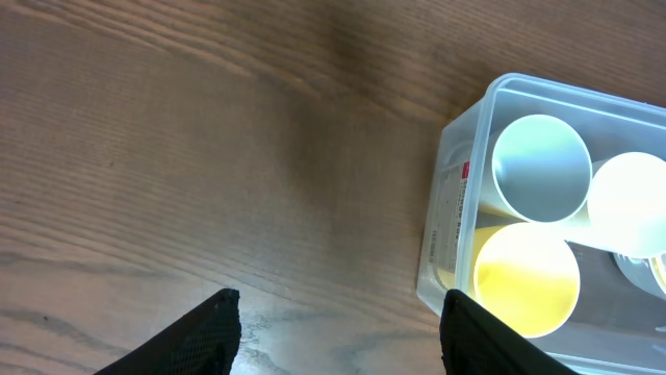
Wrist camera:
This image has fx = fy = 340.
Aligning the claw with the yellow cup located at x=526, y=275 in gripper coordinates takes 13.9 centimeters right and 9.1 centimeters down.
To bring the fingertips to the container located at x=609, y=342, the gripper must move 26.5 centimeters right, 20.3 centimeters down and 15.4 centimeters forward.
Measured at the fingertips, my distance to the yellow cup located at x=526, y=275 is 20.5 centimeters.
